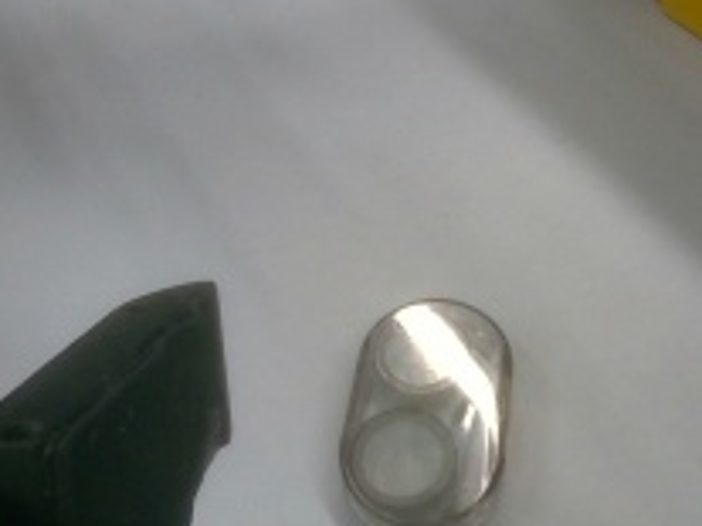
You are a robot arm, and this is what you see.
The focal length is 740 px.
**The spot at <425, 422> — depth? A rough figure will do. Don't use digits.**
Eighteen centimetres.

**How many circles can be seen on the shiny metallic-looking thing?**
There are two circles on it.

**Less than 50 centimetres from the camera: is that where the point at <5, 222> is?**
Yes.

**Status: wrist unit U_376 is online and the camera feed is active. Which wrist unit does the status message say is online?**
The wrist unit that is online is U_376.

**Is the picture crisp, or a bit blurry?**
A bit blurry and soft

**Check whether the distance from the camera to the point at <245, 147> exceeds 10 centimetres.**
Yes.

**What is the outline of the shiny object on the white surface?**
An elongated oval with rounded ends

